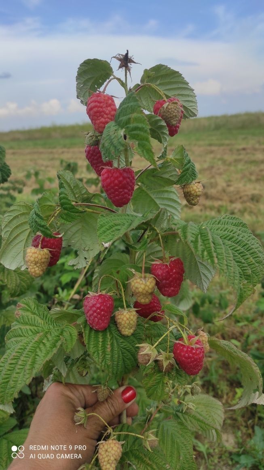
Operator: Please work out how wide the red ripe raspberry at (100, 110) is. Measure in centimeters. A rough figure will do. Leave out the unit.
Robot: 2
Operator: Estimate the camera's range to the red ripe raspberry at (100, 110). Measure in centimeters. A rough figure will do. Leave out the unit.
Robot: 38
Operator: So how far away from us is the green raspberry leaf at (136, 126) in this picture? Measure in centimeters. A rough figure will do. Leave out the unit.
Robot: 35
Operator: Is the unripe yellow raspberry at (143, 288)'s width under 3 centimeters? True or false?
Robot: true
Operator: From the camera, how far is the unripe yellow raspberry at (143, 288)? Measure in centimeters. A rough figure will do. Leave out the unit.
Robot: 38
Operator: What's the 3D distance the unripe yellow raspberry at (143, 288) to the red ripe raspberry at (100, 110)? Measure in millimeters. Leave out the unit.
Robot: 124
